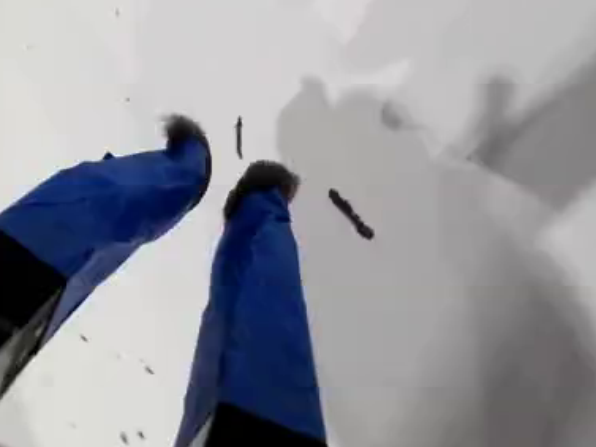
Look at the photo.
If you measured straight from the point at column 56, row 441 to the point at column 377, row 384 with a ruler, what would you get, in inches?
Answer:
I get 5.7 in.
If you measured straight from the point at column 100, row 443 to the point at column 143, row 310 with a ruler, what would you get, in inches?
Answer:
I get 2.1 in.
If you measured straight from the point at column 408, row 288 to the point at column 196, row 255 with a ruler, what would you get, in inches?
Answer:
I get 2.7 in.
Give the depth of the point at column 56, row 441 relative to the camera. Report lengths in inches.
Answer:
The point at column 56, row 441 sits about 10.9 in away.
